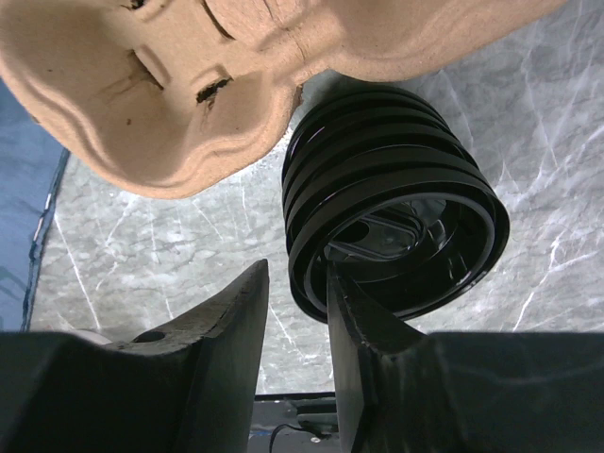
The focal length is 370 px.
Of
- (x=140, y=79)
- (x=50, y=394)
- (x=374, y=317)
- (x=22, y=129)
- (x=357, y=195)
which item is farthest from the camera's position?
(x=22, y=129)

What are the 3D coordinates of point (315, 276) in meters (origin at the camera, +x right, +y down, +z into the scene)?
(0.003, 0.021, 0.151)

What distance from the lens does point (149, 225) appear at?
0.267m

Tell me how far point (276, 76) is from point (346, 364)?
0.103m

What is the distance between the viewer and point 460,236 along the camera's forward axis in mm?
164

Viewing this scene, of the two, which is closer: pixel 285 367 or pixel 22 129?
pixel 22 129

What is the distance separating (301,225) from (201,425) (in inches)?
3.29

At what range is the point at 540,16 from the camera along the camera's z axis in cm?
11.1

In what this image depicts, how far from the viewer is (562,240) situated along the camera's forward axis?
9.18 inches

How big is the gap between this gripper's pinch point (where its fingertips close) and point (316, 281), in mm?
10

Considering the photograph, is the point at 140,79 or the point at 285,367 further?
the point at 285,367

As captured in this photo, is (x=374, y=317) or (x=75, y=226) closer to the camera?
(x=374, y=317)

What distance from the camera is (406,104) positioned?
16.5 centimetres

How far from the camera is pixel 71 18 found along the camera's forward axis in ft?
0.490

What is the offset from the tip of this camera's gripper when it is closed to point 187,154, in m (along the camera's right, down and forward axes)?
(-0.048, -0.049, 0.012)

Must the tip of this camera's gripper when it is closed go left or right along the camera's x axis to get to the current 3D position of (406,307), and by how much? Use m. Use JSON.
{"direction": "right", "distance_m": 0.051}

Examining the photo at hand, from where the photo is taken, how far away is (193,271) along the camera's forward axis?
0.949 ft

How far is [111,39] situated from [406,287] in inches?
6.97

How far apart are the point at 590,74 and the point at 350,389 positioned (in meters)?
0.197

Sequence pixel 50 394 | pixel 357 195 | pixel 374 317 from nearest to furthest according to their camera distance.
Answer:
1. pixel 50 394
2. pixel 374 317
3. pixel 357 195

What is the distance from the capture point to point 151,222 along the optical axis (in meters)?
0.265

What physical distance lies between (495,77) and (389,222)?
100 mm

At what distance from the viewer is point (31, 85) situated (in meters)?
0.144

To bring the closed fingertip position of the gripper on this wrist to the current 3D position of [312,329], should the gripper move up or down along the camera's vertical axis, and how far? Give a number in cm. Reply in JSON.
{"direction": "down", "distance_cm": 7.0}

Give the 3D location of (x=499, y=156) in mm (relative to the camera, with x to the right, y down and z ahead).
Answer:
(107, -38, 206)

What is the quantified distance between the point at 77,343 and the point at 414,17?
13.1cm

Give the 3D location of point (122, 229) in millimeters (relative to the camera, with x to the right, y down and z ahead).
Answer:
(-138, 4, 273)
